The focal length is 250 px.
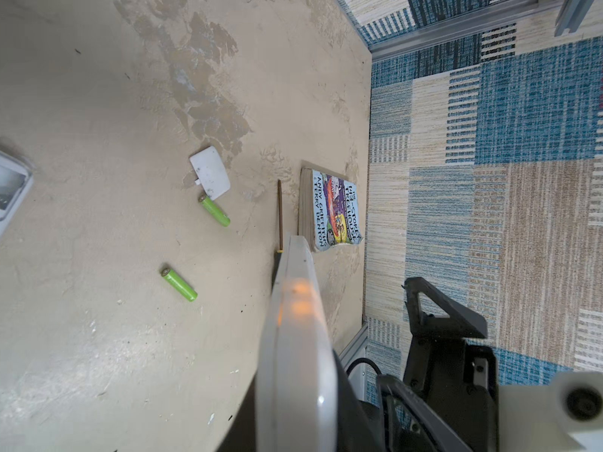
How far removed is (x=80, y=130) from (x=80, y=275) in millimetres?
101

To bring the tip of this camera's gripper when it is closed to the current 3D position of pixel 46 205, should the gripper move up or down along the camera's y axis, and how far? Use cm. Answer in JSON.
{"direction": "up", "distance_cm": 6.2}

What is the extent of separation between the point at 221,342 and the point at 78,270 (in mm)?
170

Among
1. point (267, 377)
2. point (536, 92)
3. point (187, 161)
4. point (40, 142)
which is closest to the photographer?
point (267, 377)

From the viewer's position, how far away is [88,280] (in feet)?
0.639

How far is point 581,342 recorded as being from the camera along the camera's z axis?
0.523 m

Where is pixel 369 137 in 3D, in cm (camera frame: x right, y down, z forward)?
(19.8, -24.5, 73.8)

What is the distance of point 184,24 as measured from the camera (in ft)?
0.786

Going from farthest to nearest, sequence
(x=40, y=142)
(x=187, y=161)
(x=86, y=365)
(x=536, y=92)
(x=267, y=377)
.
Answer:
(x=536, y=92)
(x=187, y=161)
(x=86, y=365)
(x=40, y=142)
(x=267, y=377)

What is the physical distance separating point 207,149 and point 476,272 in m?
0.653

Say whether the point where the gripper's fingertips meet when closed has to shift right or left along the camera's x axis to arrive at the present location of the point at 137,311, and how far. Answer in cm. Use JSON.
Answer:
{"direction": "left", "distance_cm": 14.5}

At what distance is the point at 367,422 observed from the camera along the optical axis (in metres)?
0.063

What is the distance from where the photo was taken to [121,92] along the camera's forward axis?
202mm

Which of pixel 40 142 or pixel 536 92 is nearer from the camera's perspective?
pixel 40 142

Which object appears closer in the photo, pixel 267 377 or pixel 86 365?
pixel 267 377

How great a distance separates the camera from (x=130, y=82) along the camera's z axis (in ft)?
0.679

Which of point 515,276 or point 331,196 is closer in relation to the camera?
point 331,196

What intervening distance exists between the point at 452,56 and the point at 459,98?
97 mm

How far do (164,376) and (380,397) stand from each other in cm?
20.5

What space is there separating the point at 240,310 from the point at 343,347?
395mm

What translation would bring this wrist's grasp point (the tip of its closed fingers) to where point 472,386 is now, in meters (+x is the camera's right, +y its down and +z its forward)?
(0.138, 0.072, 0.112)

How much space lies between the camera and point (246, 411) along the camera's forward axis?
6.7 centimetres

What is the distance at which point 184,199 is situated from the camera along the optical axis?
0.254 meters

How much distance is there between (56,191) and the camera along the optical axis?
0.175 meters

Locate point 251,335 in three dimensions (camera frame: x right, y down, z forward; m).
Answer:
(-0.069, 0.139, 0.351)

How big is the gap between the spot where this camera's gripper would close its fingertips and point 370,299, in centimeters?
72.4

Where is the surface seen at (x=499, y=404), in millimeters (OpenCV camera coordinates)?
(153, 128, 200)
